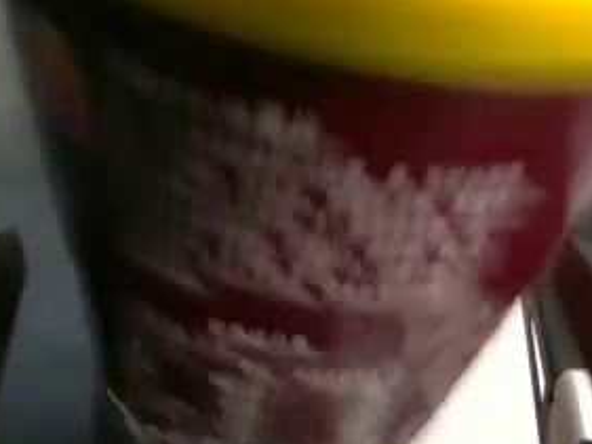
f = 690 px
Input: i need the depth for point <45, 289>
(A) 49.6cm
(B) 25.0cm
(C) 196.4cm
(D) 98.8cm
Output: (B)
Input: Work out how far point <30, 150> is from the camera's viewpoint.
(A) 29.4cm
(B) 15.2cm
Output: (A)
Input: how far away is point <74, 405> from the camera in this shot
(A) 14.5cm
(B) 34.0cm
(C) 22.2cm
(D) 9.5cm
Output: (C)
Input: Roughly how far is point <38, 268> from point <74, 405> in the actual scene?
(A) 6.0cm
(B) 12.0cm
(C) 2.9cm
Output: (A)
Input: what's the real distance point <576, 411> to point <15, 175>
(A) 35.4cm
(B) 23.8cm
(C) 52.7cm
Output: (A)
